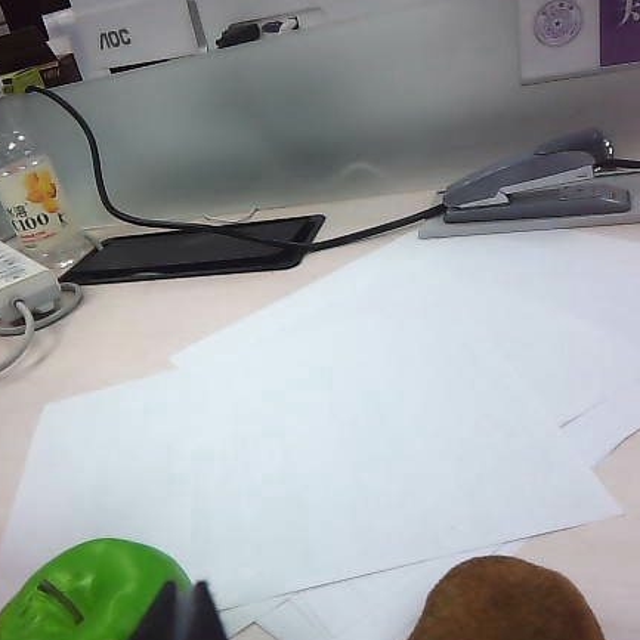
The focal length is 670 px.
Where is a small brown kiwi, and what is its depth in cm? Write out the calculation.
Position in the image: (503, 627)
Edges: (417, 620), (597, 620)
Size in pixels = 597 - 417 = 180 px
Actual size ≈ 5.4 cm
Depth = focal length × actual size / size in pixels = 670 × 5.4 / 180 = 20.1 cm
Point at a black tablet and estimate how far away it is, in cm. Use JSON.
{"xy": [195, 249], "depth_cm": 66.1}
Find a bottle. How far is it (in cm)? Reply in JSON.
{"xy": [28, 191], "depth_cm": 68.5}
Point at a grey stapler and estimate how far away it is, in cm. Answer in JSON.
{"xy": [541, 184], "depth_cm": 52.4}
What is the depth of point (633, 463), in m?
0.31
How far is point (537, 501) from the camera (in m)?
0.30
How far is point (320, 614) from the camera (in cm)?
28.0
